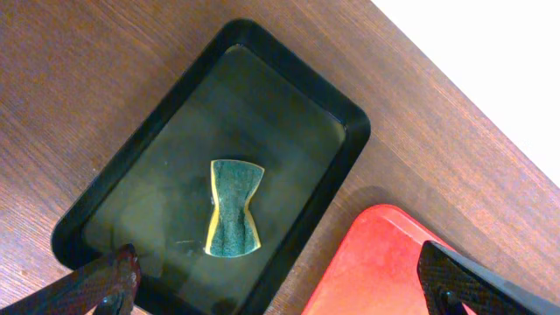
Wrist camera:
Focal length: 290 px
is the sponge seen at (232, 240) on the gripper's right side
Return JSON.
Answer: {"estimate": false}
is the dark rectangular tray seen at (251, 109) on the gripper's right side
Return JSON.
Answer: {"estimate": false}
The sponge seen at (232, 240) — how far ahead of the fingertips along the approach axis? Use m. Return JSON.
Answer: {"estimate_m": 0.136}
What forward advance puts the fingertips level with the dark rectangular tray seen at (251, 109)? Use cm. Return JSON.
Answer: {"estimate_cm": 23.7}
